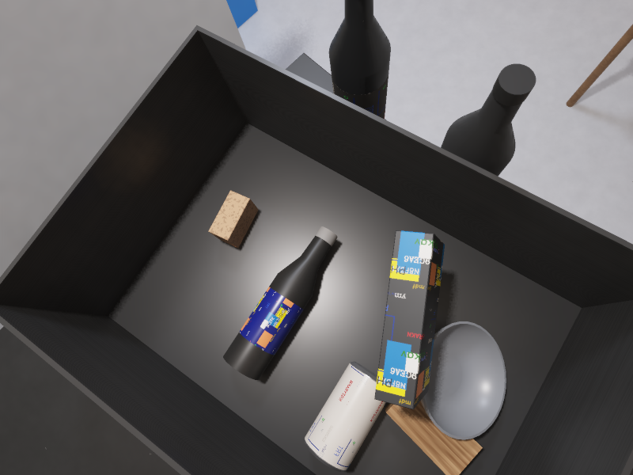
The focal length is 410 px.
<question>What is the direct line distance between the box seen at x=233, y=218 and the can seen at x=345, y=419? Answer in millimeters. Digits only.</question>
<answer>315</answer>
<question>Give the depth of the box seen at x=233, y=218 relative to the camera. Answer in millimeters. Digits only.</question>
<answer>604</answer>
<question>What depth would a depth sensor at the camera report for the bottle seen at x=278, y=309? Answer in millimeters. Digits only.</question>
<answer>556</answer>
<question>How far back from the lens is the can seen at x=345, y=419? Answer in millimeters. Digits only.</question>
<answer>506</answer>
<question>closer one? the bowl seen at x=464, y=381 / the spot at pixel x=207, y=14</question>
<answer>bowl seen at x=464, y=381</answer>
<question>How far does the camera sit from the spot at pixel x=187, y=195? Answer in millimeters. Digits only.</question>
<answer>661</answer>
